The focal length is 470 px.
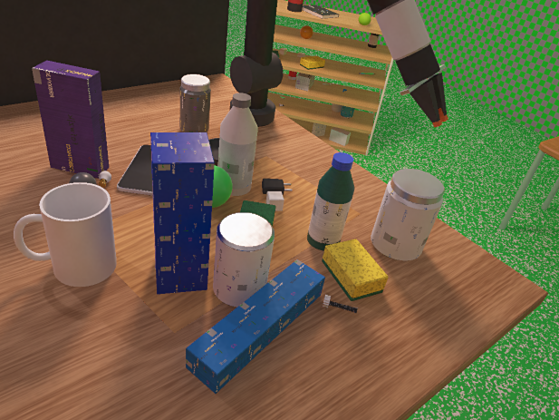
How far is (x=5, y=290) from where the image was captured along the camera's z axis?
23.71 inches

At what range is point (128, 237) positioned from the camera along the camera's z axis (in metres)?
0.71

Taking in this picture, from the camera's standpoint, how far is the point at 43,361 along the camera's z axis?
0.53 metres

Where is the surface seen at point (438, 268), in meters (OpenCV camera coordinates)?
(0.255, 0.093, 0.750)

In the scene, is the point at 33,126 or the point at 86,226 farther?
the point at 33,126

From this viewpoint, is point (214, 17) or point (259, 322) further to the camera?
point (214, 17)

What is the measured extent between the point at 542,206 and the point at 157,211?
2.43 m

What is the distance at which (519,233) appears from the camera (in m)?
2.24

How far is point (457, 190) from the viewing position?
2489 millimetres

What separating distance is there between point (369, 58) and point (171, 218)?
204.1 centimetres

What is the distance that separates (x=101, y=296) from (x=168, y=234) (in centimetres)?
13.6

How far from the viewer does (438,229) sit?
2.743 feet

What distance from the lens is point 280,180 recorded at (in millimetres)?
863

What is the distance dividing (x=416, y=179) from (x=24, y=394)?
580 mm

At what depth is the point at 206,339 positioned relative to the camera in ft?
1.76

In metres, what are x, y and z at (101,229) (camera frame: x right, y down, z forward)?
(-0.226, 0.025, 0.590)

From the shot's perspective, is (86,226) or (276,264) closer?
(86,226)
